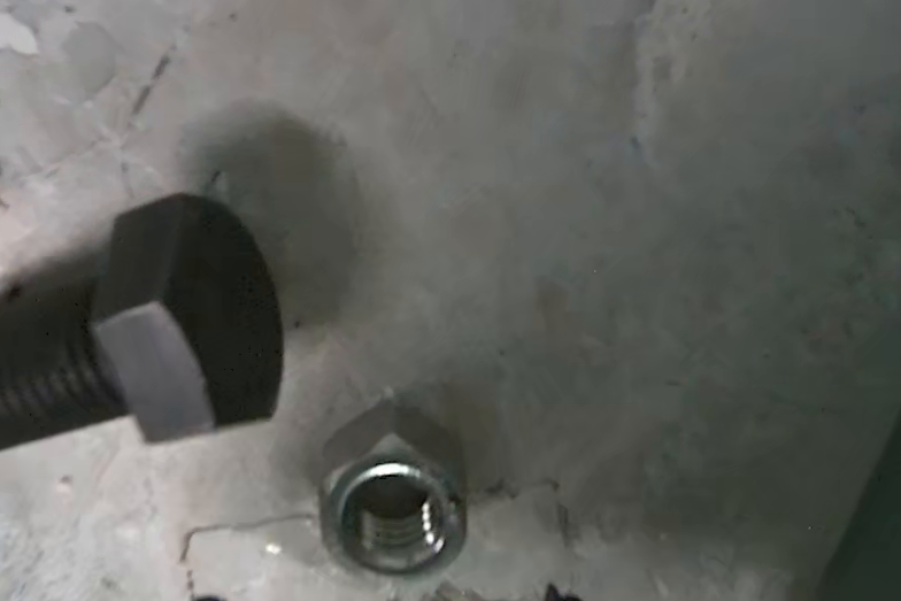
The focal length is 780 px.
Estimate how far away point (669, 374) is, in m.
0.104
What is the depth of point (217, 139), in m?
0.096
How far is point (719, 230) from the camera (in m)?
0.099
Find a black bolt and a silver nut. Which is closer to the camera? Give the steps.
Black bolt: pixel (160, 341), depth ~ 7.8 cm
Silver nut: pixel (390, 500), depth ~ 10.3 cm
Depths: 7.8 < 10.3
Closer: black bolt
